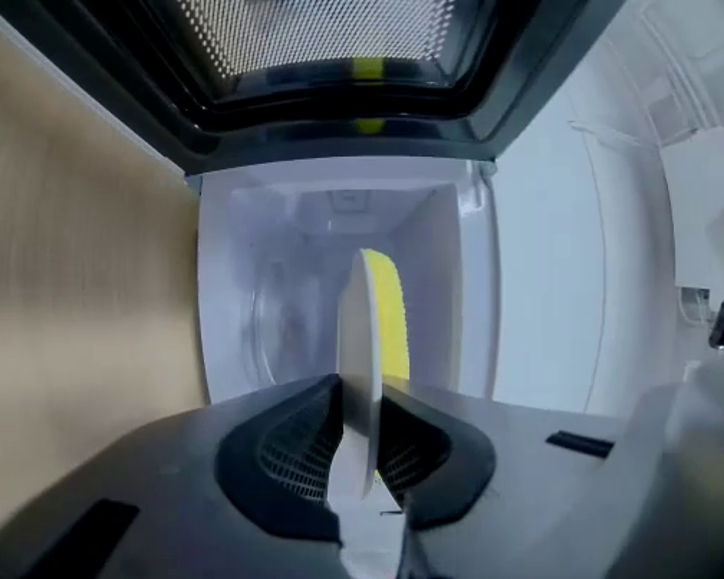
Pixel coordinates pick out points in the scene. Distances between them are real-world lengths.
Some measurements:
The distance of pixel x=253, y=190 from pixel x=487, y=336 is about 0.20 meters.
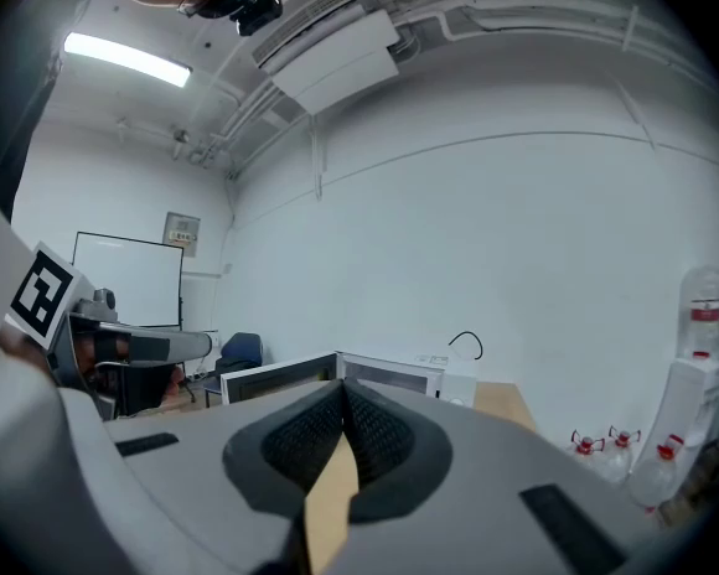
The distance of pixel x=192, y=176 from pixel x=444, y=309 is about 2.92 meters.
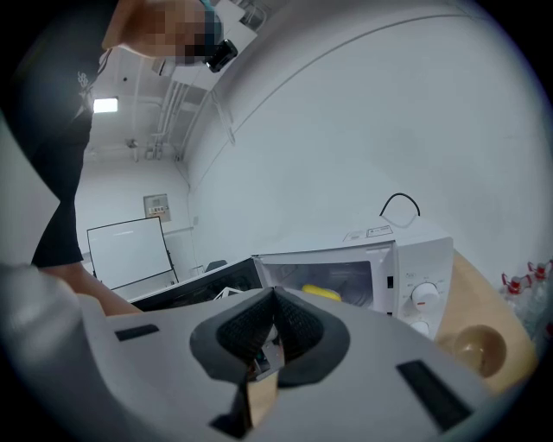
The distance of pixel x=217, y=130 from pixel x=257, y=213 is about 1.16 meters.
